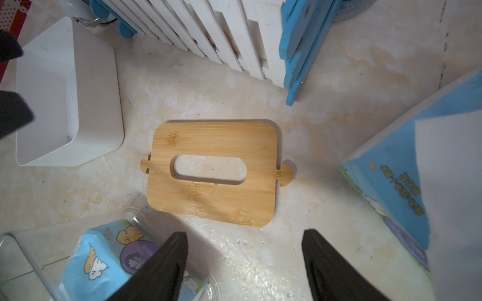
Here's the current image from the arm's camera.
Q1. What's the depth of the white box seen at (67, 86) in this frame, in inches?
A1. 12.2 in

Q2. How far does the white box sit to either side of the jaws, in inches?
A2. 12.8 in to the left

Q3. How far above or below the gripper's pointing line does the white box sit in the in-hand camera, in inches?
A3. 1.8 in up

